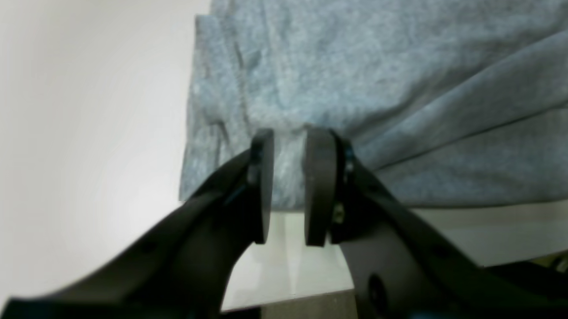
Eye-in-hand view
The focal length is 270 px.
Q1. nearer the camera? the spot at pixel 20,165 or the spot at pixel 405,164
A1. the spot at pixel 405,164

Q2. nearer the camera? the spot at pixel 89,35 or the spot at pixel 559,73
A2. the spot at pixel 559,73

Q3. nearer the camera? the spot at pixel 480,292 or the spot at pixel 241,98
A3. the spot at pixel 480,292

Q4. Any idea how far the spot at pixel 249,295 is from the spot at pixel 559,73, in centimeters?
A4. approximately 23.7 centimetres

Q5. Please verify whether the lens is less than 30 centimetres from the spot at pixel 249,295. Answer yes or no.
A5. yes

